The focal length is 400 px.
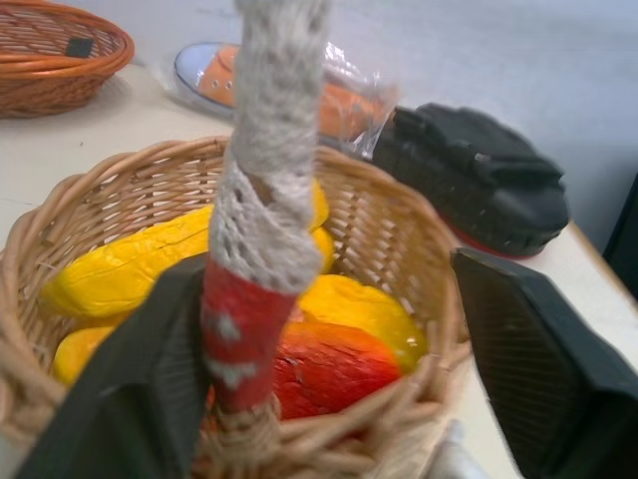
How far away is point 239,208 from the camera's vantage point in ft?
0.198

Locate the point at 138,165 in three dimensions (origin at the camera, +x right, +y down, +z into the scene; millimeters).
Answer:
(-99, -40, 219)

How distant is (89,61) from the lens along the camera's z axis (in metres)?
0.393

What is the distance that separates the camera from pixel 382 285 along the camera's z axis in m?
0.243

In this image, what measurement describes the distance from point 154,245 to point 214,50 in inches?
15.18

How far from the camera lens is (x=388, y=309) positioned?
206 mm

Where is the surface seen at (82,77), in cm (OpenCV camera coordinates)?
(-23.6, -16.1, 39.4)

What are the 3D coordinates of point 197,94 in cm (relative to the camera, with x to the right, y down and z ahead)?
(-14.9, -17.9, 49.4)

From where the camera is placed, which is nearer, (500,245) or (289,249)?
(289,249)

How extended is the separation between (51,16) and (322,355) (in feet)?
1.942

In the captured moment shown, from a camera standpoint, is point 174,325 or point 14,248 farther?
point 14,248

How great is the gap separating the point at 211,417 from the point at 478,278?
0.063m

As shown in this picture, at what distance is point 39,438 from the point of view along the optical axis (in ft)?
0.173

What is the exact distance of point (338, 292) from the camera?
208 millimetres

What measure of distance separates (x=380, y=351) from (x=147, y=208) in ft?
0.526

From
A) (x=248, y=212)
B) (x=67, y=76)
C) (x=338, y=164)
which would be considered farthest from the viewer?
(x=67, y=76)

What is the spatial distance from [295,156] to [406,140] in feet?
1.428

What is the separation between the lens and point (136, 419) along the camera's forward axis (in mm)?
58

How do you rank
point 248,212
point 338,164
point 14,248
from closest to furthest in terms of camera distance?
point 248,212, point 14,248, point 338,164

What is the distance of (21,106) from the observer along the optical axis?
38.5cm

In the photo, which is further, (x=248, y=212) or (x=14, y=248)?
(x=14, y=248)

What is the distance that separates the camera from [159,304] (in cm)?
6.7

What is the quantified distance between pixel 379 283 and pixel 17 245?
184 mm
